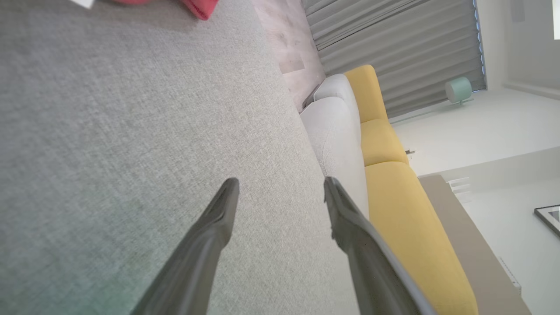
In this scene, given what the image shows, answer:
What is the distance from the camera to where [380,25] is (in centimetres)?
289.9

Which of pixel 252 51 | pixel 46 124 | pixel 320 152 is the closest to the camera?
pixel 46 124

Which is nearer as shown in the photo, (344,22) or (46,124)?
(46,124)

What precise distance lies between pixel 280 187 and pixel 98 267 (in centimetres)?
16.1

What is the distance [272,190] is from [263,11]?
166.2cm

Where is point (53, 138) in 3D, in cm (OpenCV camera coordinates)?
(-9.3, -1.2, 8.3)

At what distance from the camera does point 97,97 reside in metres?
0.100

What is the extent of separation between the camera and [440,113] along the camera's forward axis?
109.88 inches

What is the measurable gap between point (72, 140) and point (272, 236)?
5.99 inches

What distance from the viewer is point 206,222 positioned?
0.077 m

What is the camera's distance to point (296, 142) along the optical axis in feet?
1.021

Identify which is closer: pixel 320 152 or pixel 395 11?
pixel 320 152

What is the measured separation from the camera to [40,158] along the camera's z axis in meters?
0.079

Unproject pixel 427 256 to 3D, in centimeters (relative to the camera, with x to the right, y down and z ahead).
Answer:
(58.3, 35.3, 82.8)

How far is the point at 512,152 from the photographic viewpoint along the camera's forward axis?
5.147ft

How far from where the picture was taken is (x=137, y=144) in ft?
0.367

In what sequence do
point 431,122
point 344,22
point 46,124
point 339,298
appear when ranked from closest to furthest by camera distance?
point 46,124, point 339,298, point 431,122, point 344,22

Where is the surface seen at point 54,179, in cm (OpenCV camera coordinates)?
(-9.0, 0.5, 8.1)

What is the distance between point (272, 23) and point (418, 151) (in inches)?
71.78

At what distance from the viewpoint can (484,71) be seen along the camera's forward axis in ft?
9.040

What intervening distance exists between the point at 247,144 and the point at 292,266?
12.7 centimetres

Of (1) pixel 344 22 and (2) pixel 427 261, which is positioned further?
(1) pixel 344 22

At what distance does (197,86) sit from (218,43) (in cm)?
6.8
